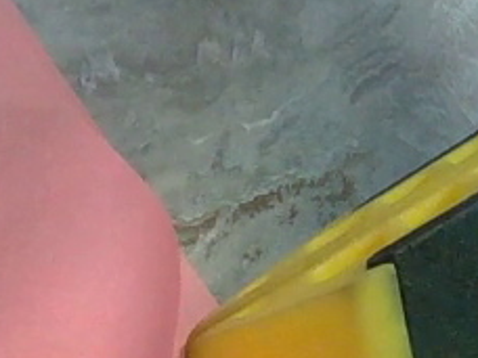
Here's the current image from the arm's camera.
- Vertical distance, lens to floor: 111 millimetres
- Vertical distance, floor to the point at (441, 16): 0 millimetres
